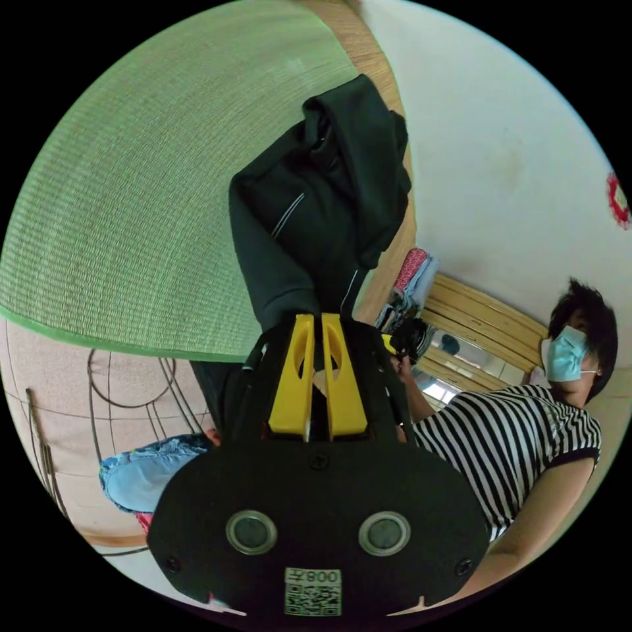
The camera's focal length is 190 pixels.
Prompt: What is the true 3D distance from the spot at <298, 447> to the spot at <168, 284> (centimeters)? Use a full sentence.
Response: The direct distance between the spot at <298, 447> and the spot at <168, 284> works out to 29.5 cm.

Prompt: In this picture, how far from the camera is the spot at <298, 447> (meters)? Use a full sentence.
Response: In camera coordinates, the spot at <298, 447> has a depth of 0.051 m.

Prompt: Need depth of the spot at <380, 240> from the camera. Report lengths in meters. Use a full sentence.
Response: Measured from the camera, the spot at <380, 240> is 0.627 m away.

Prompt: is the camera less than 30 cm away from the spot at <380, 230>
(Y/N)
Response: N

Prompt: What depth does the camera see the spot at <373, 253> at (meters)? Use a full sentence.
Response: In this image, the depth of the spot at <373, 253> is roughly 0.663 m.

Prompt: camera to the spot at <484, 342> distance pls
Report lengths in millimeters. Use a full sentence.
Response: The range from the camera to the spot at <484, 342> is 1307 mm.

